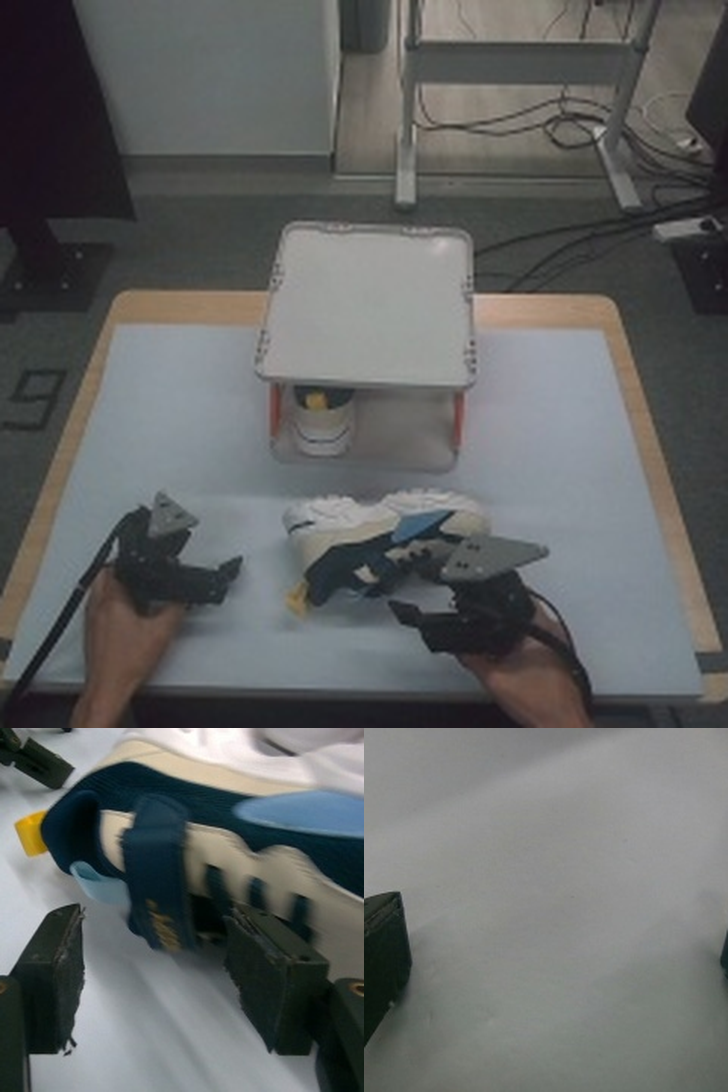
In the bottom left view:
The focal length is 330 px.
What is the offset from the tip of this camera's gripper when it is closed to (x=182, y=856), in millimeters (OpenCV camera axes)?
(10, -27, 16)

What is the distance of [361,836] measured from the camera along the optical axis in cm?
12.0

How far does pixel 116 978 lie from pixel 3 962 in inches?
2.47

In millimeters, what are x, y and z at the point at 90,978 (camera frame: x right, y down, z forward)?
(-46, 35, 162)

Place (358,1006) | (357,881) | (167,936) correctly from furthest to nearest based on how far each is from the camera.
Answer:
(167,936)
(357,881)
(358,1006)

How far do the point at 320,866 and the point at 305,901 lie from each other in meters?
0.01

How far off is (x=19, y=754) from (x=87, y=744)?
9.2 centimetres

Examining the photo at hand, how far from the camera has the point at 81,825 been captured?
0.16 m

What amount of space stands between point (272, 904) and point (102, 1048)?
9.5 cm

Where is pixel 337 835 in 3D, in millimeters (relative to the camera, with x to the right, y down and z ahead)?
(52, -26, 122)

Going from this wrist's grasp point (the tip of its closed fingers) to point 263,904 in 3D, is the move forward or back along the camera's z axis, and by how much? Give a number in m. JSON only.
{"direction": "forward", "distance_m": 0.022}

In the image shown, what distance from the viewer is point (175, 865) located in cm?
12.7

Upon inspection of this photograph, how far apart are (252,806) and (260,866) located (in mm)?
25

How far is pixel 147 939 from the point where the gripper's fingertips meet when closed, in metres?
0.04

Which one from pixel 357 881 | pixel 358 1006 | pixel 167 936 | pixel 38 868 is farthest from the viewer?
pixel 38 868

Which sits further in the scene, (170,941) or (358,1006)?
(170,941)

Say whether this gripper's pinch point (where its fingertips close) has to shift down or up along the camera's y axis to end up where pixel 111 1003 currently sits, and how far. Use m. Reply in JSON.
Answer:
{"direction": "down", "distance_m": 0.039}

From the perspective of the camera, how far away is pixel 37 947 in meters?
0.07

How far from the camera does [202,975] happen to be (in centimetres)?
16.6

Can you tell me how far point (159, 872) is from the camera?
0.425 feet

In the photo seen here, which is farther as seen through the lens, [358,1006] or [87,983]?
[87,983]

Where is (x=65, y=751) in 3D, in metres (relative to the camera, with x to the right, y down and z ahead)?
(-0.106, -0.146, 0.288)

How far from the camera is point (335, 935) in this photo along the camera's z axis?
127 millimetres

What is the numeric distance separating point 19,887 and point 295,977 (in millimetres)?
176

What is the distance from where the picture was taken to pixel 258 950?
8.6cm

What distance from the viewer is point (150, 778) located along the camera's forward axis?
0.497ft

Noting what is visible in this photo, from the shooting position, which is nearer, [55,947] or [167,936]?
[55,947]
